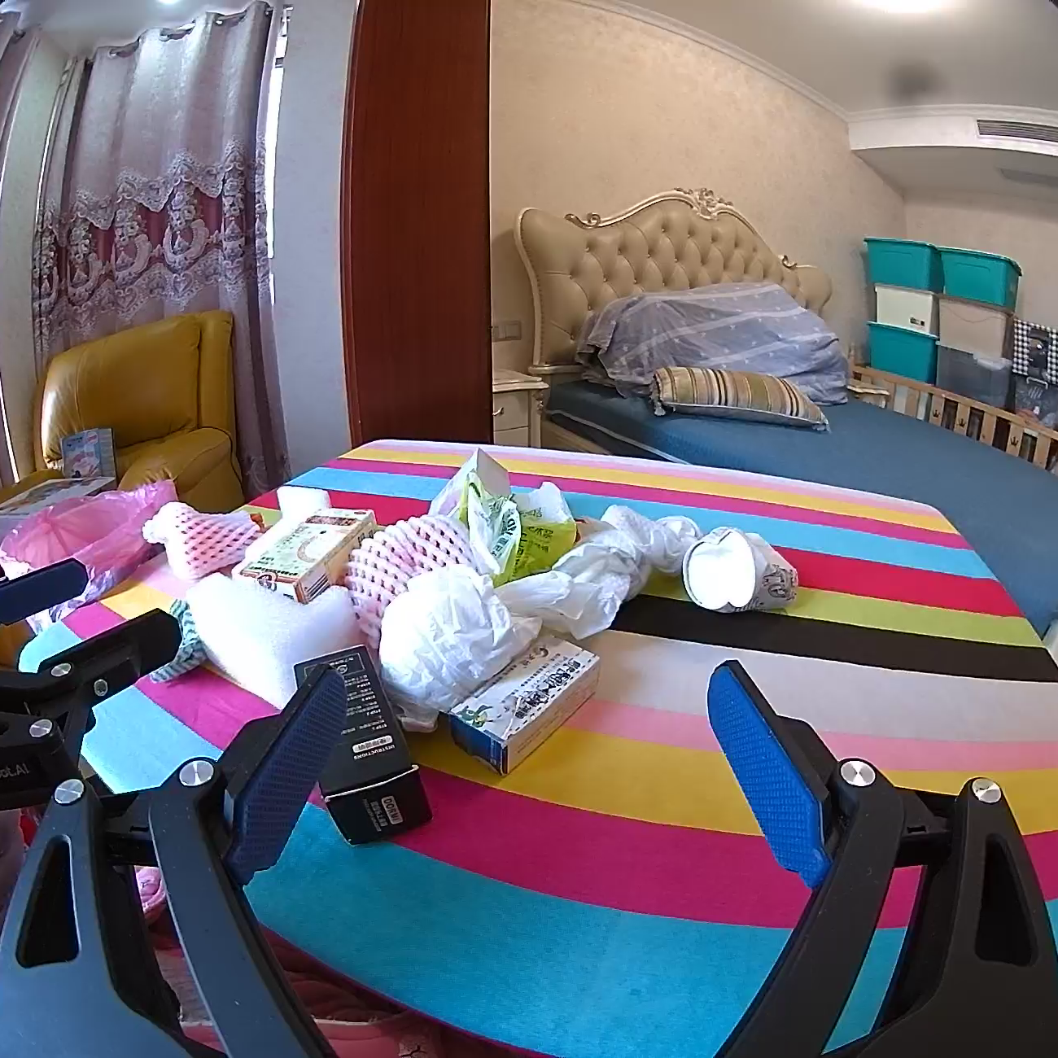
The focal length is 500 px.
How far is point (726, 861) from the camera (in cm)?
15.8
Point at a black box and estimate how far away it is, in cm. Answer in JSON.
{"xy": [362, 741], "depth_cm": 17.6}
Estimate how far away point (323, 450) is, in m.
1.650
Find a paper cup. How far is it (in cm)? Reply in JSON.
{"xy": [736, 571], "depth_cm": 28.2}
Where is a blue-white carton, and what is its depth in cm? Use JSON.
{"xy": [524, 709], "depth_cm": 21.2}
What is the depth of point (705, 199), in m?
2.014
